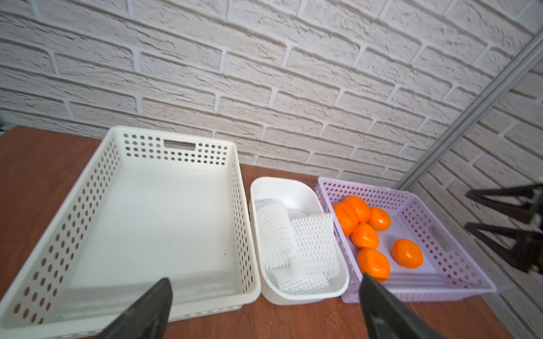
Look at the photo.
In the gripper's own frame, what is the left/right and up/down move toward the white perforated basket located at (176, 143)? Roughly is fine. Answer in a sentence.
The gripper should go 9 inches left and 2 inches down.
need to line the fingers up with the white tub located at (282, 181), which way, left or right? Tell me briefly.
Looks like right.
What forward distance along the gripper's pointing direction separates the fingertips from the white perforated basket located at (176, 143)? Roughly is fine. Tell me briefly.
15 inches forward.
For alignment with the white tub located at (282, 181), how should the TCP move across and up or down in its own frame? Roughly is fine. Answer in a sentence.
Aligning the claw with the white tub located at (282, 181) in the gripper frame takes 1 inch right and 5 inches down.
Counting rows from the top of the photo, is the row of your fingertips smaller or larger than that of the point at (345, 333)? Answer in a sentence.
The row number is smaller for the fingertips.
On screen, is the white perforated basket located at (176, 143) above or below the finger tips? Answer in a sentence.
In the picture, the white perforated basket located at (176, 143) is above the finger tips.
